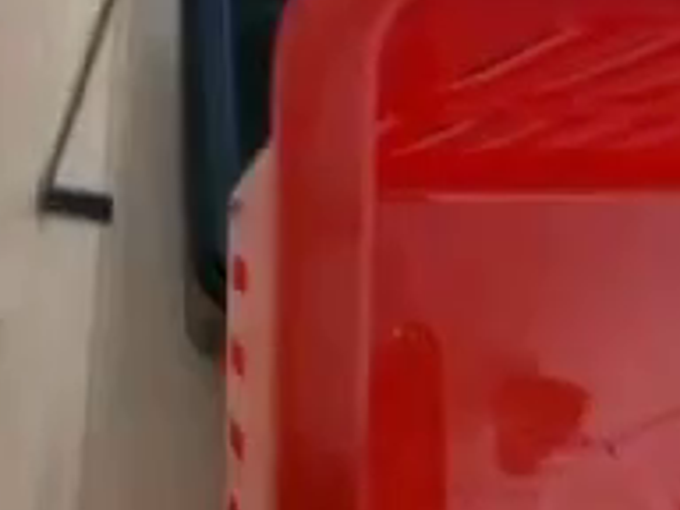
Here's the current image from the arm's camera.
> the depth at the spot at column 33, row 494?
36 centimetres.
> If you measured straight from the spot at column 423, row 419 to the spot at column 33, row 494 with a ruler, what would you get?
25 centimetres.
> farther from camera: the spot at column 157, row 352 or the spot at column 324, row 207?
The spot at column 157, row 352.
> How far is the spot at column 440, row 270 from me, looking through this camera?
15 centimetres.
